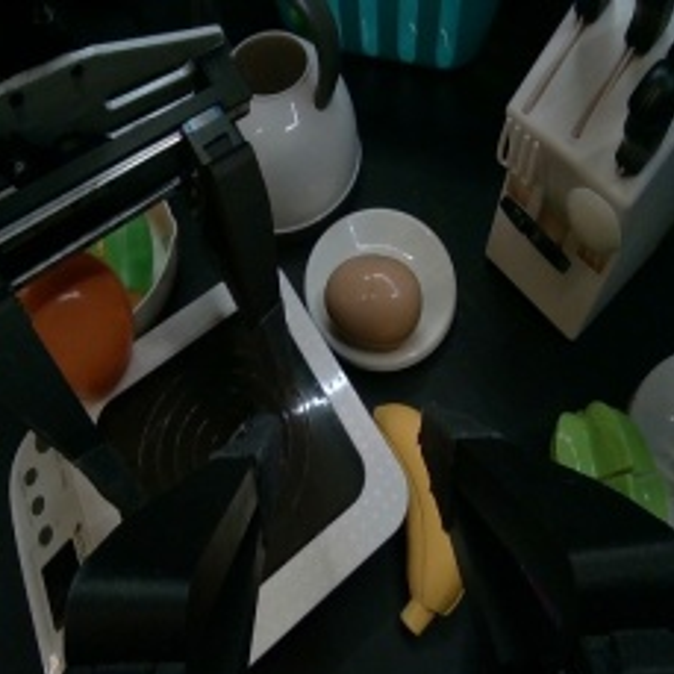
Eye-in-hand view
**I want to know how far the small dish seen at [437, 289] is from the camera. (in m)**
0.274

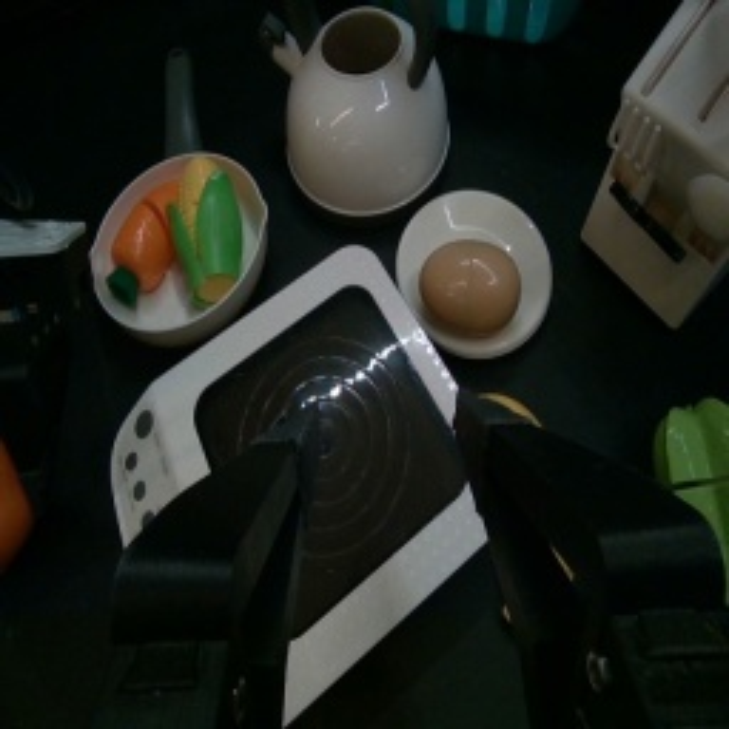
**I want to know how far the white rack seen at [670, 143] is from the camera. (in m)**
0.187

